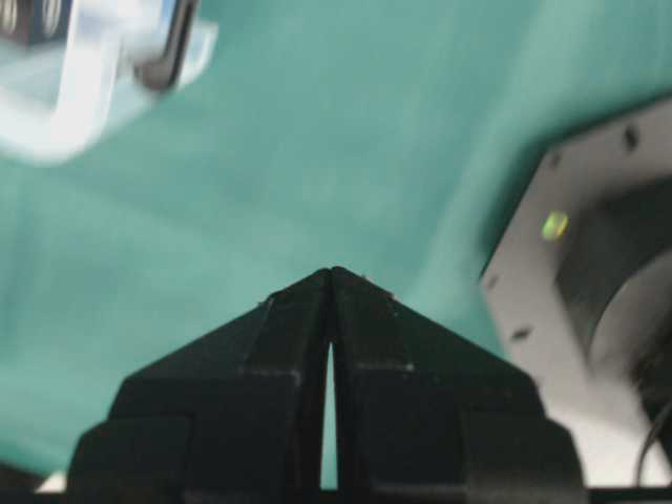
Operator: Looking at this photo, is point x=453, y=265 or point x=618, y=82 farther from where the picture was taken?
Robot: Point x=453, y=265
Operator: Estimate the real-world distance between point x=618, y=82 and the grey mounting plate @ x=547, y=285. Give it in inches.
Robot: 4.7 inches
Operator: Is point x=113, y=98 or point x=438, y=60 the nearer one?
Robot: Point x=113, y=98
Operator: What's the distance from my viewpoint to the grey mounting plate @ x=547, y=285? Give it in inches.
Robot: 15.8 inches
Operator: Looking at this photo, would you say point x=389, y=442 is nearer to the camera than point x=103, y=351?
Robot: Yes
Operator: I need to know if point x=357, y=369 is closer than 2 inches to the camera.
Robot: No
